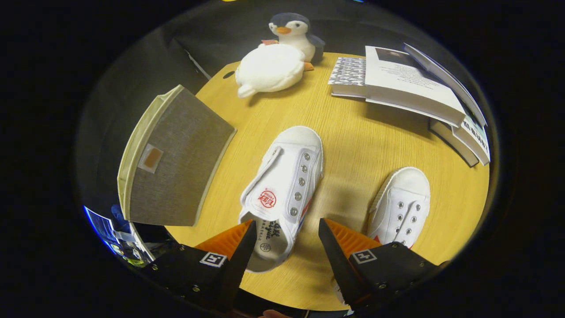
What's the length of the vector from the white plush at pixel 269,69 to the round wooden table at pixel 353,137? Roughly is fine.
roughly 21 centimetres

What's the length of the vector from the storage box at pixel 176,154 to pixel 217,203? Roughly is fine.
roughly 14 centimetres

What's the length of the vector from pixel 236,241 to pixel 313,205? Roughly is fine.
roughly 14 centimetres

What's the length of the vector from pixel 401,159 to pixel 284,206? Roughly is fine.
roughly 20 centimetres

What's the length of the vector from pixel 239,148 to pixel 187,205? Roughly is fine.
roughly 17 centimetres

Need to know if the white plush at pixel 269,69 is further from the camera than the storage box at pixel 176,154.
yep

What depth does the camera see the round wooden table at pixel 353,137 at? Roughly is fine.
roughly 22 centimetres

